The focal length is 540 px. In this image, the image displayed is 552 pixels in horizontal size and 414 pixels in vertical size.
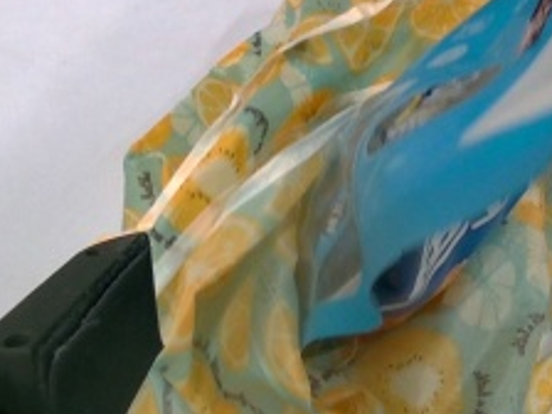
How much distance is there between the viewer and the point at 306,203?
18.6cm

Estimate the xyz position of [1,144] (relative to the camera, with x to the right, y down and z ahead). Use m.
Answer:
(-0.146, -0.033, 0.298)

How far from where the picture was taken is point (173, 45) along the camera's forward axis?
1.122 ft

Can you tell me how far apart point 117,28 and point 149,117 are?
67 mm

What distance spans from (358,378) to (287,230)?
6.5cm

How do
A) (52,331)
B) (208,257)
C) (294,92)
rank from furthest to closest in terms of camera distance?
(294,92) > (208,257) > (52,331)

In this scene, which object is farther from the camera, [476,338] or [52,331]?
[476,338]

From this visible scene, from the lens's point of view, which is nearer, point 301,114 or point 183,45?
point 301,114

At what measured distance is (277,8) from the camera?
1.196 feet

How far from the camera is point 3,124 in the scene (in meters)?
0.303

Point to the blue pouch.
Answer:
(484, 141)

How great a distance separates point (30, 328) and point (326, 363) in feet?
0.480

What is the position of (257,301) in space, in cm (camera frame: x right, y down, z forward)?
(-0.6, 3.3, 18.7)

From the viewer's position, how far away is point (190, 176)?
194mm

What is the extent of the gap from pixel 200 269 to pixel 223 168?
4.0 cm

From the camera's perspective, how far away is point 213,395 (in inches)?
7.40

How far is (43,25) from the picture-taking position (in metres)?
0.333

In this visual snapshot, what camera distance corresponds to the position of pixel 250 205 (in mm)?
181
